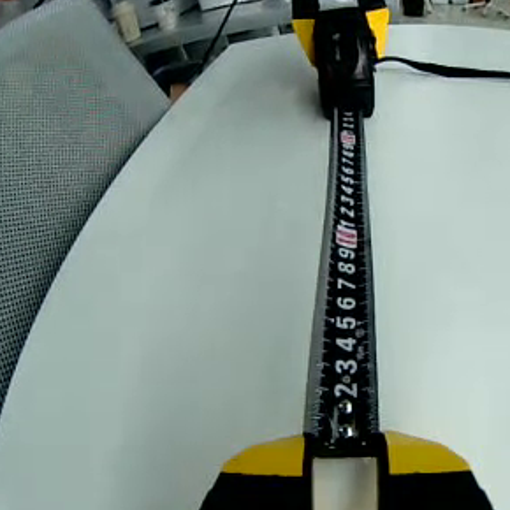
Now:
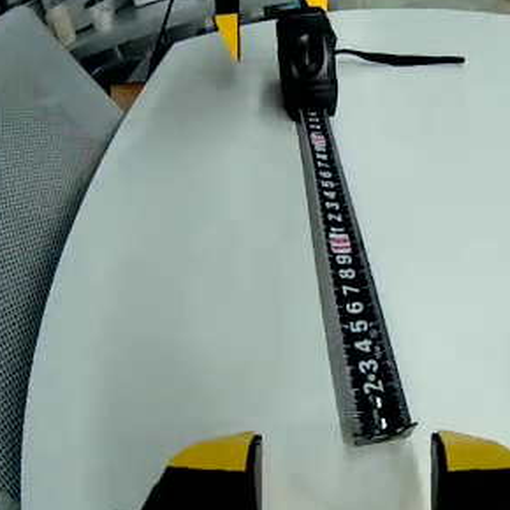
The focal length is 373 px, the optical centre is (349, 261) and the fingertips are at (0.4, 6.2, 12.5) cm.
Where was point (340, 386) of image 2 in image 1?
[311, 383]
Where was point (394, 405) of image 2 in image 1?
[365, 412]
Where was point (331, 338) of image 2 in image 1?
[315, 332]
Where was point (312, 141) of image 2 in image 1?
[341, 139]
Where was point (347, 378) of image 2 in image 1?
[318, 375]
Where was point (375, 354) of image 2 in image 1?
[357, 355]
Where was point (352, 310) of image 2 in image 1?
[343, 305]
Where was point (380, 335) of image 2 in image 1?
[367, 335]
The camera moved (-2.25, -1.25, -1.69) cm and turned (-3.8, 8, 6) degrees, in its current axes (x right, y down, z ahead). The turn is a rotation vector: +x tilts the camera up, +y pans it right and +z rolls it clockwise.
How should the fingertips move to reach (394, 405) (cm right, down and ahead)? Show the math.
Same point in image 1: (365, 412)
Lens distortion: small
With the camera's turn undone = (365, 412) rotated by (3.8, -8, -6) degrees = (327, 384)
Disparity in x = 327 - 394 = -67 px
Pixels from centre = 327 - 349 = -22 px
Depth = (focal length * move right - pixels from centre * move ahead) / disparity = (373 * (-2.25) - (-22) * (-1.69)) / (-67) = (-839.25 - 37.18) / (-67) = -876.43 / (-67) = 13.1 cm
Right of the camera ~ 1.7 cm
Down from the camera ~ 5.4 cm
Offset = (right, down, depth) - fingertips = (1.7, 5.4, 13.1) - (0.4, 6.2, 12.5) = (1.3, -0.8, 0.6) cm
Between the fingers? maybe
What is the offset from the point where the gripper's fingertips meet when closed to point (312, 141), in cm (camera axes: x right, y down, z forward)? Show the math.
Same point in image 1: (341, 139)
Lens distortion: small
With the camera's turn undone = (341, 139) rotated by (3.8, -8, -6) degrees = (273, 113)
Disparity in x = 273 - 312 = -39 px
Pixels from centre = 273 - 349 = -76 px
Depth = (focal length * move right - pixels from centre * move ahead) / disparity = (373 * (-2.25) - (-76) * (-1.69)) / (-39) = (-839.25 - 128.44) / (-39) = -967.69 / (-39) = 24.8 cm
Right of the camera ~ -2.6 cm
Down from the camera ~ -8.3 cm
Offset = (right, down, depth) - fingertips = (-2.6, -8.3, 24.8) - (0.4, 6.2, 12.5) = (-3.0, -14.5, 12.3) cm
Between the fingers? no
